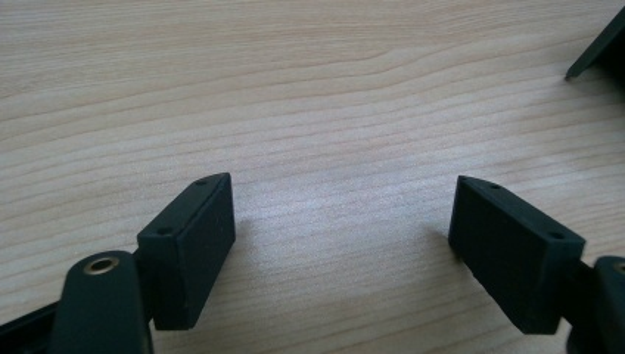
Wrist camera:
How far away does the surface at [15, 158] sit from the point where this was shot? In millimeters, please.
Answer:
Approximately 121 millimeters
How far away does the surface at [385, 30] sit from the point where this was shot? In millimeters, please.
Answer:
Approximately 158 millimeters
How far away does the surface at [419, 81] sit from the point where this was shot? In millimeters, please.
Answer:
Approximately 142 millimeters
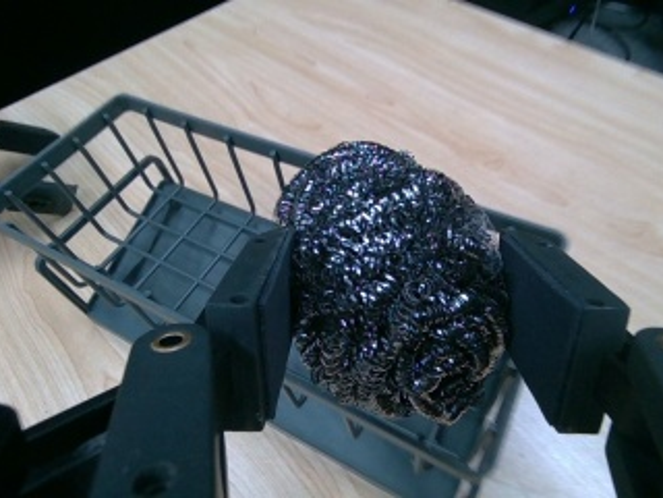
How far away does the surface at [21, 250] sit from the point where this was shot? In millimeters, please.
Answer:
Approximately 327 millimeters
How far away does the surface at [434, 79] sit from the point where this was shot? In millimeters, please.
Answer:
Approximately 392 millimeters
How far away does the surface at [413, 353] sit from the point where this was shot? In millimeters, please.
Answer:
Approximately 87 millimeters
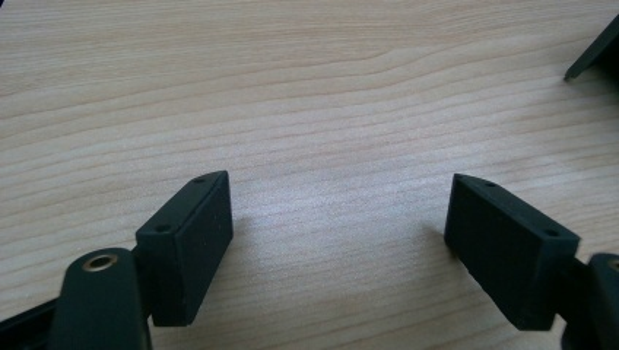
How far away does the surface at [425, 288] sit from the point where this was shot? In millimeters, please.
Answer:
Approximately 100 millimeters
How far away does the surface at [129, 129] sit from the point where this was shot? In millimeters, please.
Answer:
Approximately 128 millimeters
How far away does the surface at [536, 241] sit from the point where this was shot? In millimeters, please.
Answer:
Approximately 61 millimeters
